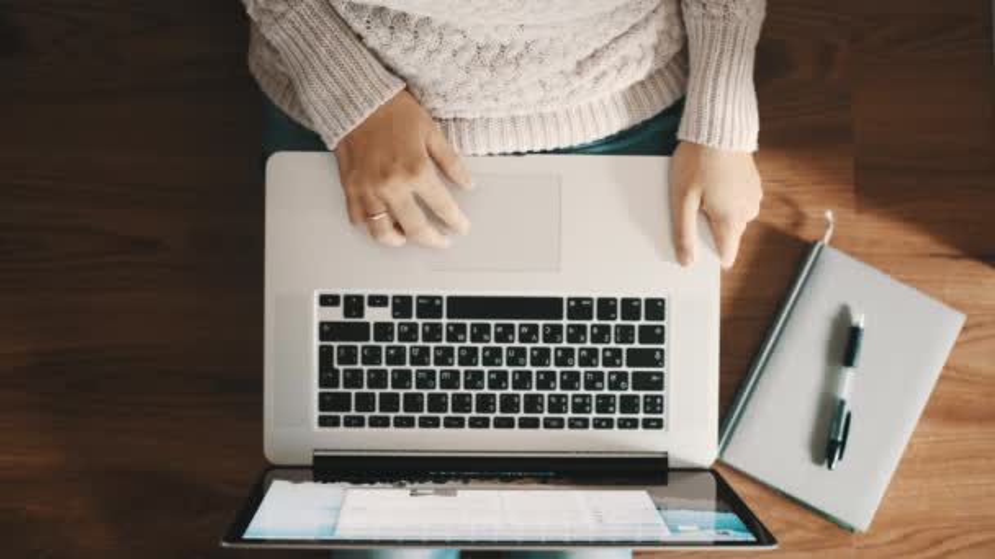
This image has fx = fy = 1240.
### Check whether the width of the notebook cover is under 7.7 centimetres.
No.

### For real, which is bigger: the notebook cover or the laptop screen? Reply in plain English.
my pick is the laptop screen

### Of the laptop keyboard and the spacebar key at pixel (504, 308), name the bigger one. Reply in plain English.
It'd be the laptop keyboard.

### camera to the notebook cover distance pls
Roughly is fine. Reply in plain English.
I'd estimate 112 centimetres.

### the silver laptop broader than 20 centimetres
Yes.

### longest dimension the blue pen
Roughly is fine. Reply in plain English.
I'd put the blue pen at 14 centimetres.

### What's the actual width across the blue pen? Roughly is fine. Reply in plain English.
About 1 centimetre, judging by the image.

